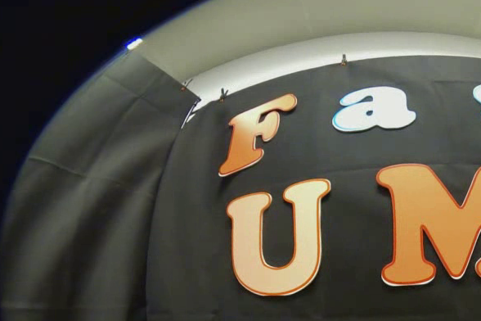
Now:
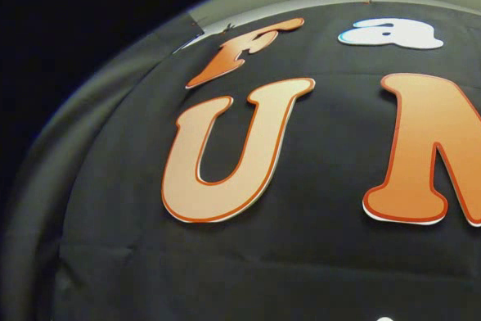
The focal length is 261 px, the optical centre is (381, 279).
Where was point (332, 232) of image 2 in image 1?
[364, 296]
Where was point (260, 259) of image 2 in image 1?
[322, 315]
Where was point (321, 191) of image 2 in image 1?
[352, 270]
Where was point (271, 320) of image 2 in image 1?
out of view
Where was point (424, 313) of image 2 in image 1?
out of view
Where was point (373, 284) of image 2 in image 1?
out of view
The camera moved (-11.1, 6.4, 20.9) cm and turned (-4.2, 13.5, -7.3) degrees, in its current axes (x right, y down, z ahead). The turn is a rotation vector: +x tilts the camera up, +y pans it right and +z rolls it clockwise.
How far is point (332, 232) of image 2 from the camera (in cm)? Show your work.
Same point in image 1: (364, 296)
Lens distortion: too large to triangulate
Depth by eye ≈ 37.3 cm
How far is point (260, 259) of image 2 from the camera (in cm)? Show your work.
Same point in image 1: (322, 315)
Lens distortion: too large to triangulate
Depth by eye ≈ 37.6 cm
